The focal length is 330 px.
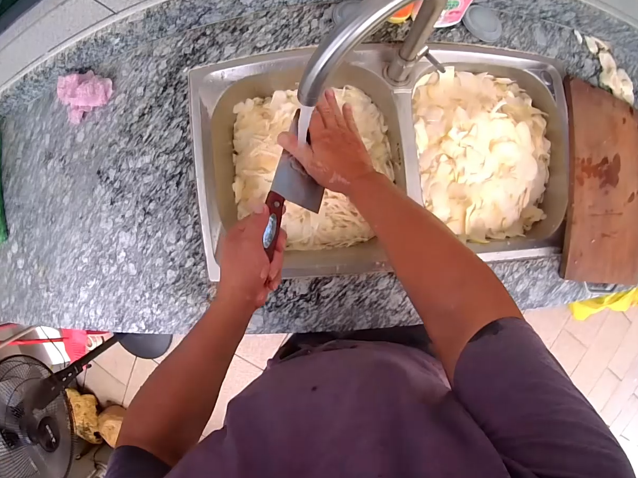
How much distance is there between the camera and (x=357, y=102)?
64.2 centimetres

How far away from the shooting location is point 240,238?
1.277 feet

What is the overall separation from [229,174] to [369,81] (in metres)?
0.352

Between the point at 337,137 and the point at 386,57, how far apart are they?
0.661 feet

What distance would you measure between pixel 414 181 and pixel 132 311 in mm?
602

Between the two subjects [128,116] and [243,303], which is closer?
[243,303]

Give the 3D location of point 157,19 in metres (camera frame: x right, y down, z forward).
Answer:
(-0.270, -0.396, 0.429)

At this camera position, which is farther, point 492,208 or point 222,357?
point 492,208

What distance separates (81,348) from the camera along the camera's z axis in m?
1.326

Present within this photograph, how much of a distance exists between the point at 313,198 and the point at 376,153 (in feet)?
0.749

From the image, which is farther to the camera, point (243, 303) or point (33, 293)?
point (33, 293)

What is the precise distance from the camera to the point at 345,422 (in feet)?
0.839

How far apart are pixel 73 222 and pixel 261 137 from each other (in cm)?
45.0

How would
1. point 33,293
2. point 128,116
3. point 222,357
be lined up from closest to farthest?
point 222,357
point 128,116
point 33,293

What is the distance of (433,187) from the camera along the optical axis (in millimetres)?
559

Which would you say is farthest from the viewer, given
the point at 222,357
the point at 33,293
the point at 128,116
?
the point at 33,293

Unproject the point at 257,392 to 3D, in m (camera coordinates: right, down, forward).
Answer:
(-0.069, 0.178, 0.346)

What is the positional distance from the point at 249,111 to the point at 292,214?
245mm

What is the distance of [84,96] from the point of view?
0.484 metres

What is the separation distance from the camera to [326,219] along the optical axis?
2.008ft

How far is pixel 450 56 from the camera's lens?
1.576ft

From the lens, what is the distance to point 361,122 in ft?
2.120

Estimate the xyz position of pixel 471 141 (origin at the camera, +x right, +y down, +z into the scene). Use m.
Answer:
(0.278, -0.180, 0.533)
